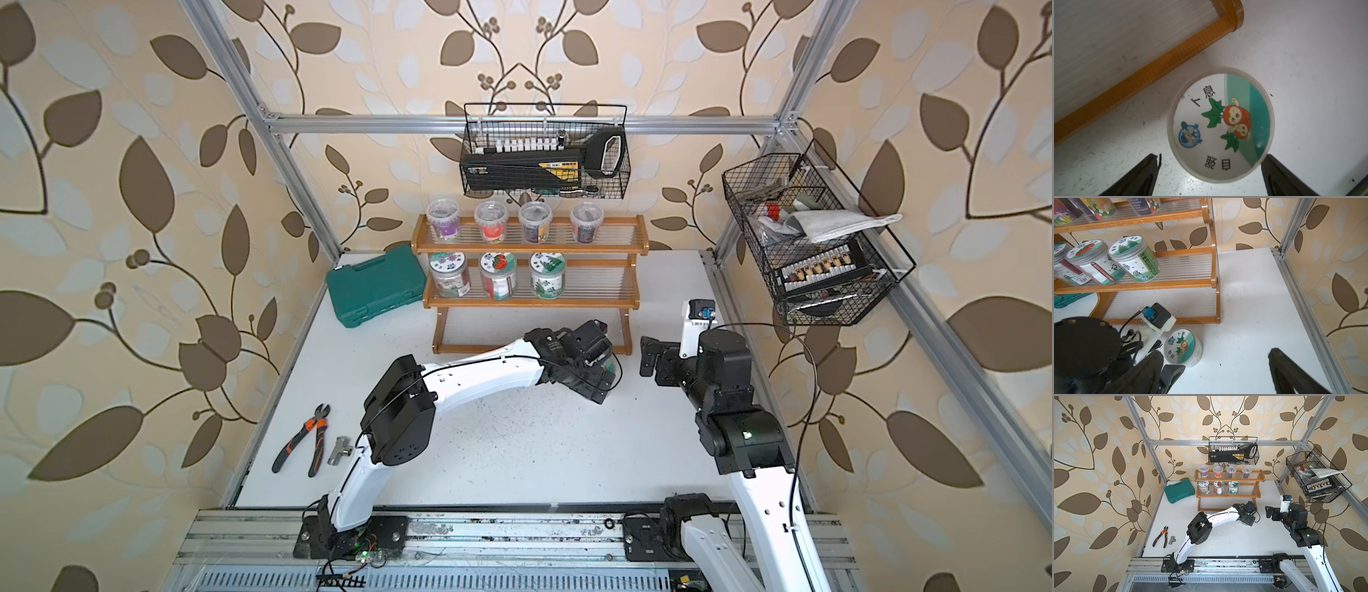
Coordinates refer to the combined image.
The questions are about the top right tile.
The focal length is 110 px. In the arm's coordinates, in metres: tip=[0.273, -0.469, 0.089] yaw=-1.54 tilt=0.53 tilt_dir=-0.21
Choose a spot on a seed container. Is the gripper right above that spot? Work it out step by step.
Seed container: pixel (1220, 125)
Going straight down, the gripper lands at: (1210, 159)
Offset right in the picture ≈ 0.006 m
Offset up in the picture ≈ 0.031 m
Picture right, in the arm's axes = (cos(yaw), sin(yaw)) = (cos(-1.54), sin(-1.54)) = (0.031, -1.000)
Picture up, in the arm's axes = (-sin(yaw), cos(yaw)) = (1.000, 0.031)
Move = offset right × picture right + offset up × picture up = 0.006 × (0.031, -1.000) + 0.031 × (1.000, 0.031) = (0.031, -0.005) m
New position = tip + move = (0.273, -0.469) + (0.031, -0.005) = (0.304, -0.474) m
Distance to move = √(0.031² + (-0.005)²) = 0.031 m
Lined up (within 0.02 m)? 0.031 ≥ 0.02, so no
